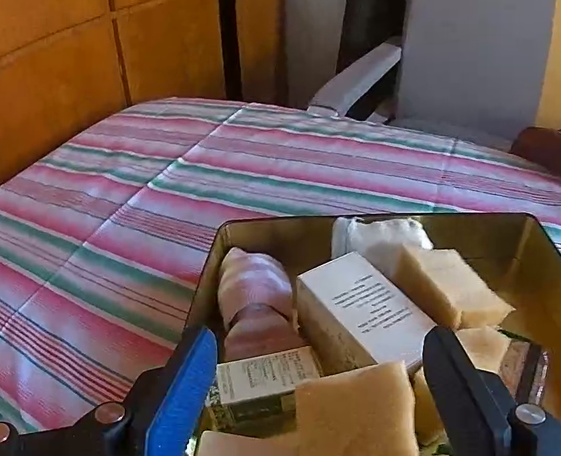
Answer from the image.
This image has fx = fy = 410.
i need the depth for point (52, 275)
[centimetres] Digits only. 37.1
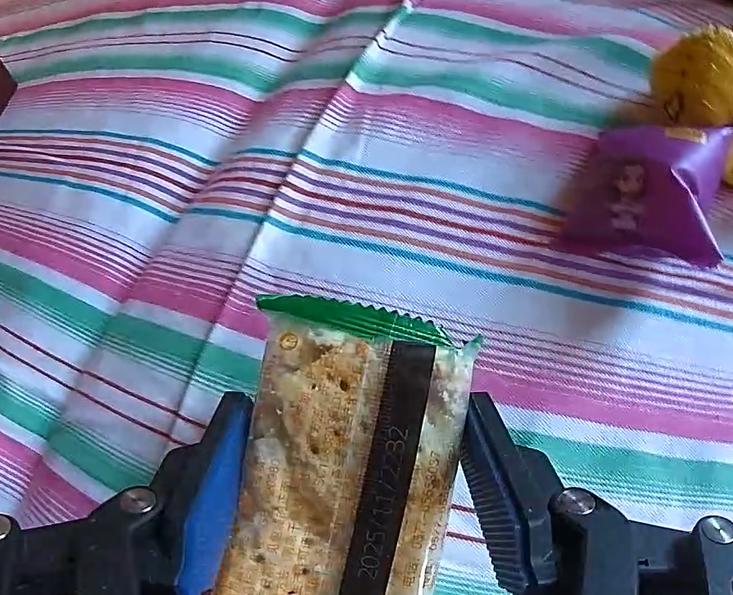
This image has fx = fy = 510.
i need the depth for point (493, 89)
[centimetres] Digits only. 18.9
